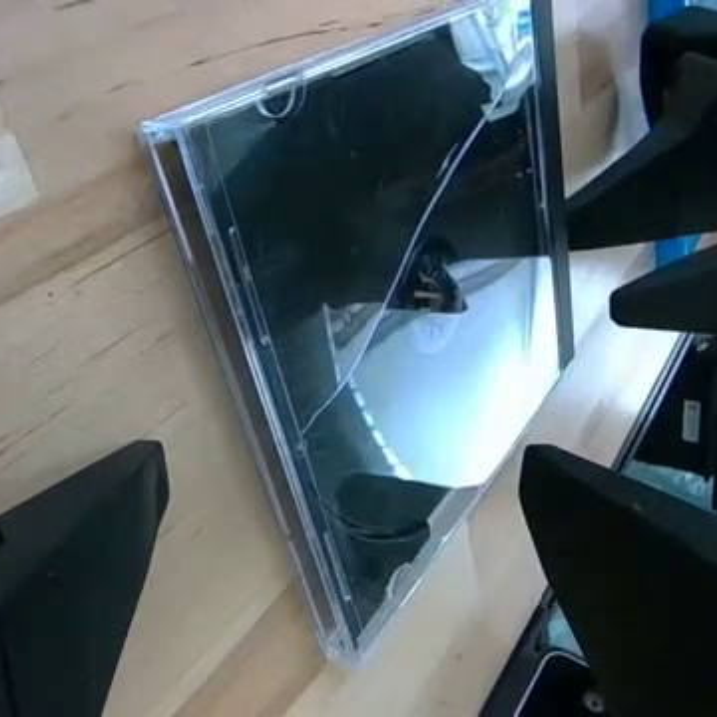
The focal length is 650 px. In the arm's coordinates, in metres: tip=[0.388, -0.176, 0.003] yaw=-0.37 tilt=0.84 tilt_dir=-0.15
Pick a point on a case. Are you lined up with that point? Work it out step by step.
Case: at (359, 176)
Spot straight below the gripper: (254, 448)
Error right in the image ≈ 0.030 m
Error up in the image ≈ 0.052 m
Image right, in the arm's axes = (cos(yaw), sin(yaw)) = (cos(-0.37), sin(-0.37)) = (0.932, -0.362)
Image up, in the arm's axes = (-sin(yaw), cos(yaw)) = (0.362, 0.932)
Move = error right · image right + error up · image up = 0.030 · (0.932, -0.362) + 0.052 · (0.362, 0.932) = (0.047, 0.038) m
Goal = tip + move = (0.388, -0.176) + (0.047, 0.038) = (0.435, -0.138) m
Length of the move = √(0.047² + 0.038²) = 0.060 m
Lined up (within 0.02 m)? 0.060 ≥ 0.02, so no
